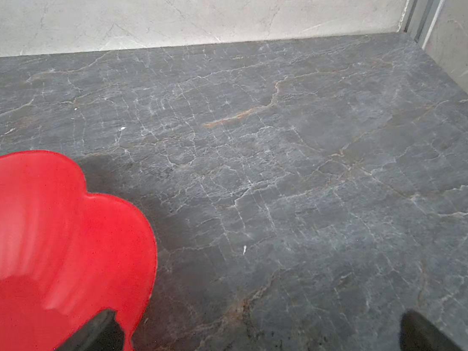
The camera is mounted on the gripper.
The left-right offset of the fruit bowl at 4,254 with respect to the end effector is 167 mm left.
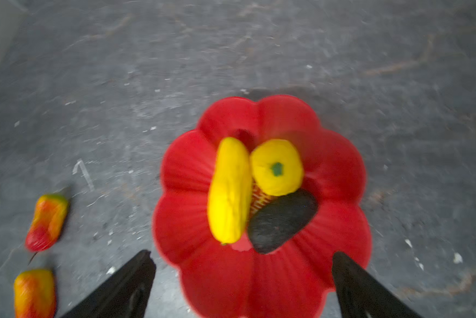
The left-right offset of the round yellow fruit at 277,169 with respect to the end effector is 37 mm right.
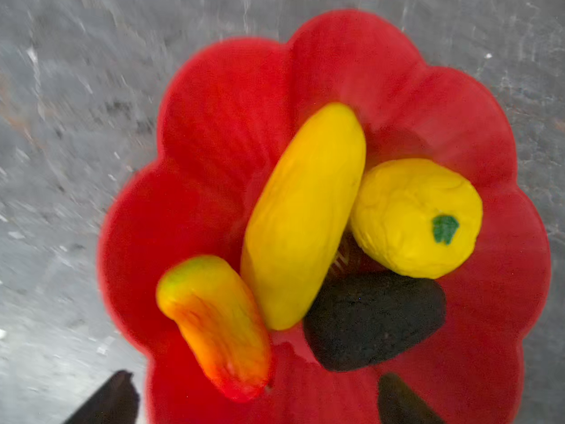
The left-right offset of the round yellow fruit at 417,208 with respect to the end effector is 78 mm right.
